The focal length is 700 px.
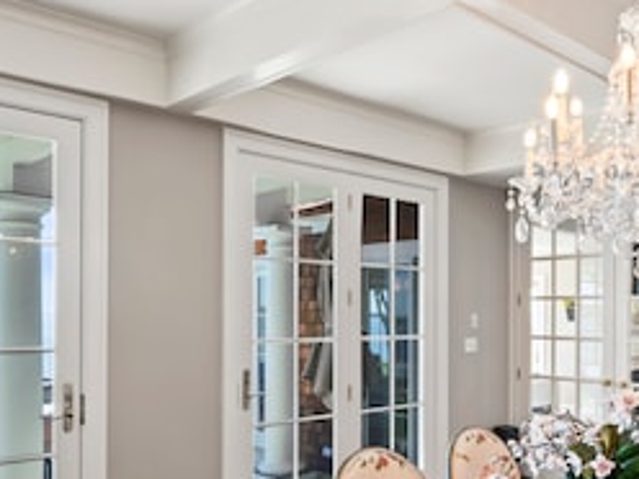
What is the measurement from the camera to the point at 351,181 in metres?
4.35

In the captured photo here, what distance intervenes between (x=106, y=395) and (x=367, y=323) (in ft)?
5.46

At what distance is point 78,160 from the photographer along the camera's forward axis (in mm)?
3353

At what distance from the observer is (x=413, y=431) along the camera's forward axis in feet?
15.1

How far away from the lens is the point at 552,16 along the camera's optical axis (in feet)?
7.96

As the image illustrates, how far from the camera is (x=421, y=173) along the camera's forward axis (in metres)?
4.69

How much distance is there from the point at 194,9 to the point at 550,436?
7.25 feet

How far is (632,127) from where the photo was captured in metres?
2.24

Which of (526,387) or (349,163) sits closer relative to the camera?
(349,163)

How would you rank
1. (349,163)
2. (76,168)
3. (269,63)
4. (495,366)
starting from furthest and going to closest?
(495,366) → (349,163) → (76,168) → (269,63)

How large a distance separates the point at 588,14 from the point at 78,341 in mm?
2537

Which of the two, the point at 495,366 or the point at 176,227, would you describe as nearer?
the point at 176,227

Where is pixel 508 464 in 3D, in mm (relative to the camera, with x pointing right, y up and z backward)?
(669, -789, -2328)

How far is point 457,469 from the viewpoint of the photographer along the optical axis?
2.30 metres

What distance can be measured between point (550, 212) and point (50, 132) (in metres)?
2.18

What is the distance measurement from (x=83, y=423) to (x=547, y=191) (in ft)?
7.44

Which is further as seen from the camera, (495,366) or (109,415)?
(495,366)

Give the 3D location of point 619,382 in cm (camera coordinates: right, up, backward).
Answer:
(207, -98, -453)

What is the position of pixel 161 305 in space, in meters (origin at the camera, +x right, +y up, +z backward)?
(-0.74, -0.34, -3.54)

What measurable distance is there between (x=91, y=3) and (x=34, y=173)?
779 mm

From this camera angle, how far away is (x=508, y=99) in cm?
392

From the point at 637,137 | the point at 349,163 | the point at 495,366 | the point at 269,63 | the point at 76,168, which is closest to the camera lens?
the point at 637,137

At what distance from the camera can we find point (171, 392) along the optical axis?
139 inches
